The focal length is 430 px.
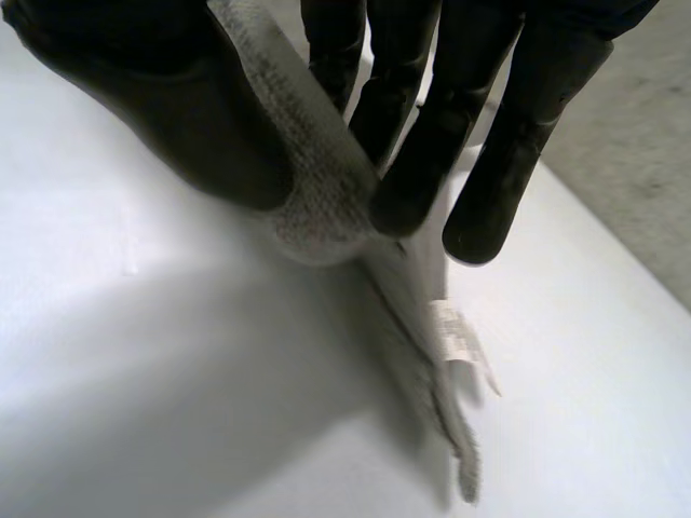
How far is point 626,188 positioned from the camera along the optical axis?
0.57 m

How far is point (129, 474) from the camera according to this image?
0.13 metres

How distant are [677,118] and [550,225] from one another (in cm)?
23.5

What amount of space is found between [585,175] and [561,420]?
46.8 centimetres

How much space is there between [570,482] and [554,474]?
0.42 inches

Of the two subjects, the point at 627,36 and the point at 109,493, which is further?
the point at 627,36

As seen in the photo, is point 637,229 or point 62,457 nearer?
point 62,457

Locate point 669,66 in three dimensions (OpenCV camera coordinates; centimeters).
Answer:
(40.5, -23.4, 52.1)

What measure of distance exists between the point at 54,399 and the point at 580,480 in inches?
9.64

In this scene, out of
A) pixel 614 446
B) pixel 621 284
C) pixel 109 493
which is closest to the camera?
pixel 109 493

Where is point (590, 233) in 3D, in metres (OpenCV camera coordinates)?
(0.314, -0.028, 0.533)

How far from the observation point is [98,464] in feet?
0.42

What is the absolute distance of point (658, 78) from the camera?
20.89 inches

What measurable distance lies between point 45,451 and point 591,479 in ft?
0.83

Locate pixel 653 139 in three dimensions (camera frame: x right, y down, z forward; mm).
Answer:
(403, -149, 543)

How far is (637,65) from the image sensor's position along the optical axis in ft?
1.78

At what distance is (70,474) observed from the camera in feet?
0.41

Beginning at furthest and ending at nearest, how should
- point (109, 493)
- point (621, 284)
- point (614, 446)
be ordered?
point (621, 284) > point (614, 446) > point (109, 493)

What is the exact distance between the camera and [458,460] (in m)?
0.19

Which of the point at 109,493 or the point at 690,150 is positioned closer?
the point at 109,493

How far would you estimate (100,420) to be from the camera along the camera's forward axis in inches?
5.33

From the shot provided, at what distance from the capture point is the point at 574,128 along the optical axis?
0.60 m

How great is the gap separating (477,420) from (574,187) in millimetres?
511
